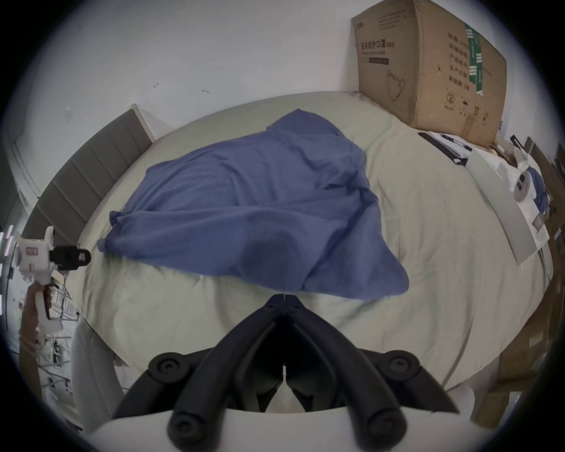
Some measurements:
Q: what's the gap in depth from the spot at pixel (357, 303) to the spot at pixel (164, 305)
In centimeters, please. Answer in JSON.
A: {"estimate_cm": 3.4}
Q: what's the gap in depth from the spot at pixel (247, 330) to the spot at pixel (313, 177)
In centimeters, please. Answer in JSON.
A: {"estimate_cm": 19.5}
Q: what's the gap in depth from the spot at pixel (329, 160) to the spot at pixel (372, 101)
In centimeters, please. Answer in JSON.
A: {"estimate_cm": 28.3}
